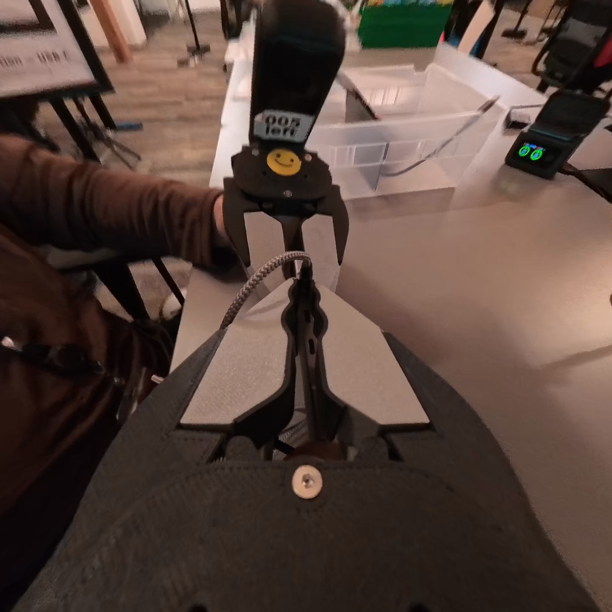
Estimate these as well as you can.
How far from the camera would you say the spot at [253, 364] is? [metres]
0.081 m
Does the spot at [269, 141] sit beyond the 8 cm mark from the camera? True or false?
true
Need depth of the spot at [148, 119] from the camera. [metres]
2.674 m
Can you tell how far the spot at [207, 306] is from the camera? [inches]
11.0 in
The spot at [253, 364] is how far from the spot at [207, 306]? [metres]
0.218 m
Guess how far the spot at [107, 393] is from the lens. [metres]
0.288 m
